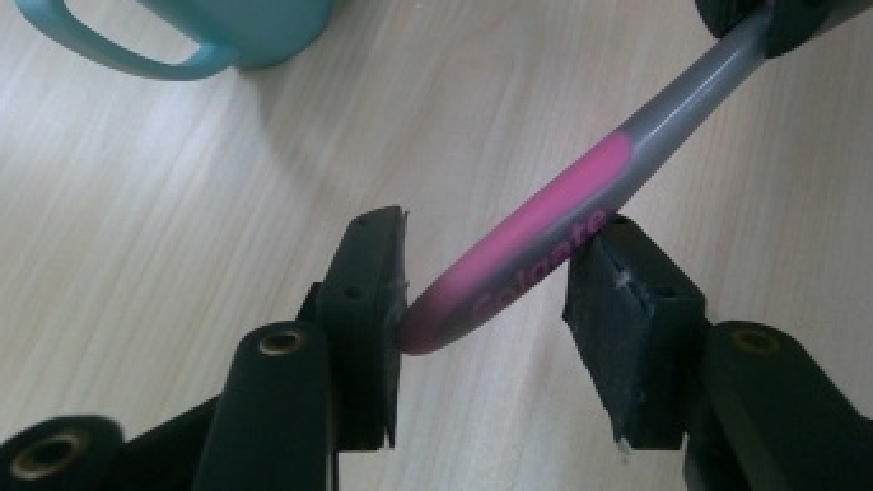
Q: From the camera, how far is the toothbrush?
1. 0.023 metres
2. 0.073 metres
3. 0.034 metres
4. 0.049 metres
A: 2
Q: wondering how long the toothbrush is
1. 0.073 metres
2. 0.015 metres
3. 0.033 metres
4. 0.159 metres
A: 1
